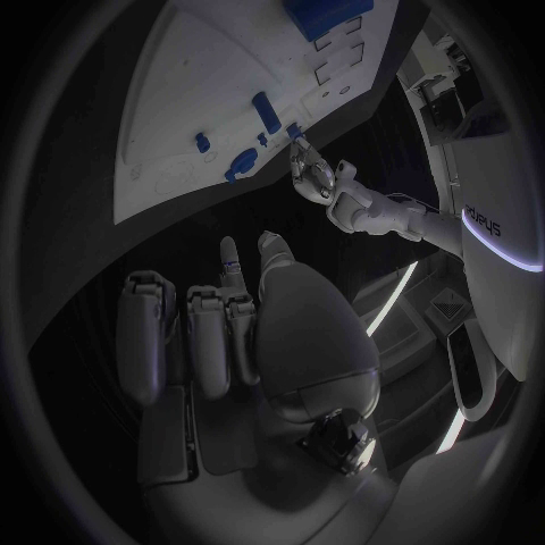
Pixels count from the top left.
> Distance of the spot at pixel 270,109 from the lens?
12.5 cm
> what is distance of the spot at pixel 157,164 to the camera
13.1 cm
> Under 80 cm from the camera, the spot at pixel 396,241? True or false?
false
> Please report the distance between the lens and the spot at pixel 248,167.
29.2 cm
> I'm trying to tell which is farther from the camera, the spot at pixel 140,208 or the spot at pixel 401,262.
the spot at pixel 401,262
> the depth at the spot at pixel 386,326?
170.0 cm
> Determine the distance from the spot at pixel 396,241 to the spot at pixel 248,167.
138.1 cm
